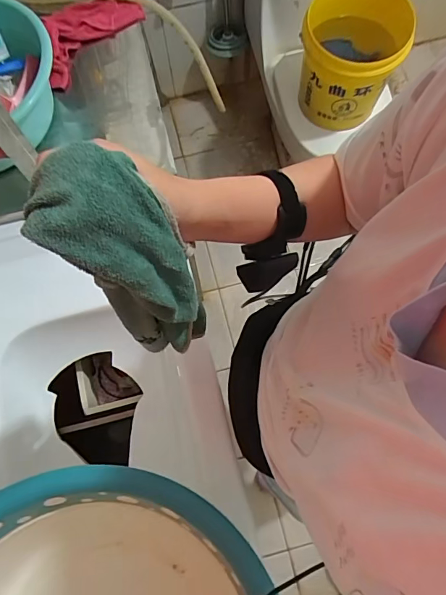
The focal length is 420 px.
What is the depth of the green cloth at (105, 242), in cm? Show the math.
Edge pixels: (35, 173), (205, 332)
Actual size: about 17.7 cm
Size in pixels = sqrt((205 - 35)^2 + (332 - 173)^2) = 233 px
Distance = focal length * actual size / size in pixels = 420 * 17.7 / 233 = 31.9 cm
